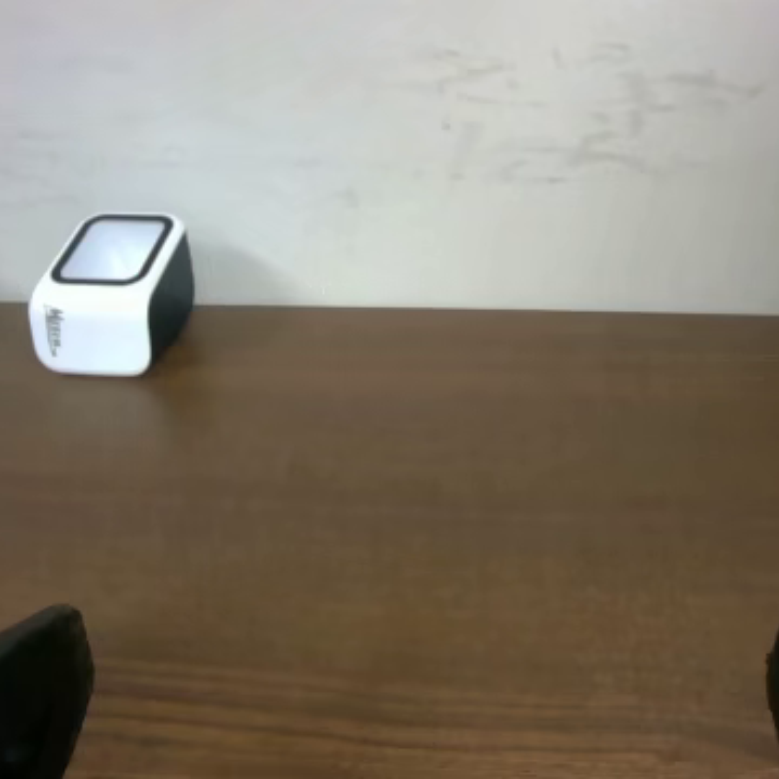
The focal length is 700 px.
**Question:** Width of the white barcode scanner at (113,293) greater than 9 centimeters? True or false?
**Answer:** True

